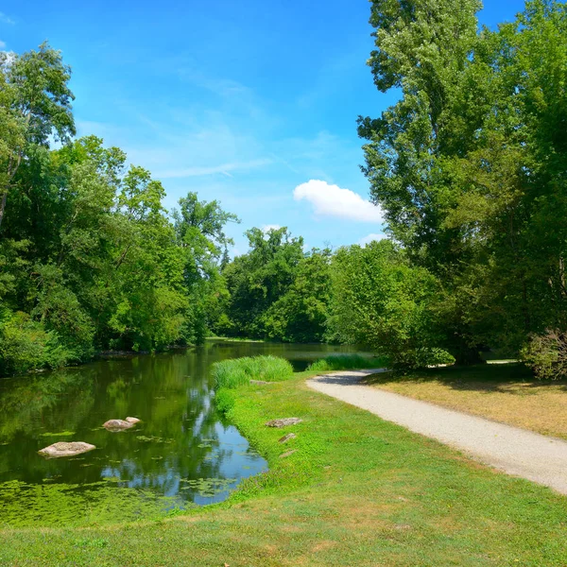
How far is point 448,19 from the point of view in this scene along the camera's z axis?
90.5 feet

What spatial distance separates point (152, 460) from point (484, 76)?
22557 millimetres

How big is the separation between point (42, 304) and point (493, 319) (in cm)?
2735

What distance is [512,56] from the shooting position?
2477 centimetres

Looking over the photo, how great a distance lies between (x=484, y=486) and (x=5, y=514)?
8.85 m

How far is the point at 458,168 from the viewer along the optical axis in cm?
2370

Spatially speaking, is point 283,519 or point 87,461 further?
point 87,461

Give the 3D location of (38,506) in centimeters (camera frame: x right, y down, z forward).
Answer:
(-495, 451, 1048)

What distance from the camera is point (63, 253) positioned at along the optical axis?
37.4 meters

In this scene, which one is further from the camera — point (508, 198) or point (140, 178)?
point (140, 178)

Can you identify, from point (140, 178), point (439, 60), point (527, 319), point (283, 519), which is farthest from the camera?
point (140, 178)

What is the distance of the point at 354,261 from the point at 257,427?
1122 cm

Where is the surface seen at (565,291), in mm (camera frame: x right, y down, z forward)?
(11023, 314, 20297)

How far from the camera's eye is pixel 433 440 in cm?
1252

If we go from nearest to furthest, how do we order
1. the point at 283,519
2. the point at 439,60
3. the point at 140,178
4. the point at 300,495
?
the point at 283,519 → the point at 300,495 → the point at 439,60 → the point at 140,178

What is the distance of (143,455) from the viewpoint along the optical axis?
14531 millimetres

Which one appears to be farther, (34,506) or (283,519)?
(34,506)

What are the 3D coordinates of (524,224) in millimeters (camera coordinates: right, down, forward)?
(10255, -2509, 22062)

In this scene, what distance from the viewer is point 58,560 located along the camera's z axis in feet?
18.4

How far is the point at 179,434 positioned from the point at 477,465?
1034cm

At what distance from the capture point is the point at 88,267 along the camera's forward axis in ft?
129

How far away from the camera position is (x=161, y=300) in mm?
49375

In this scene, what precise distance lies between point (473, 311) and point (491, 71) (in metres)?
12.6
